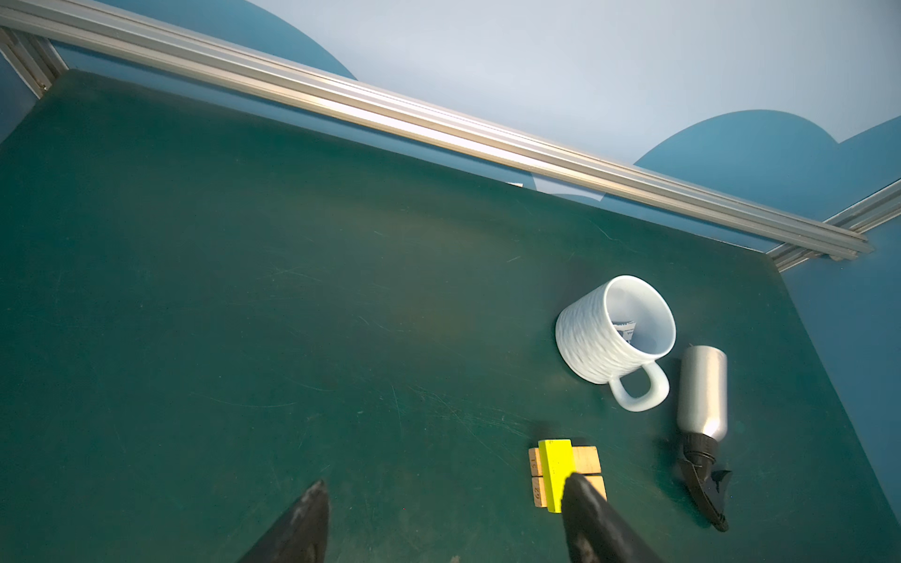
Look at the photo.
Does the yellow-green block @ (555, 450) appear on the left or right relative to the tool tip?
right
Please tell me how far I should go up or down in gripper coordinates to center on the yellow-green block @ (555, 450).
6.6 in down
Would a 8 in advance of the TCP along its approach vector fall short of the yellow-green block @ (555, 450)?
No
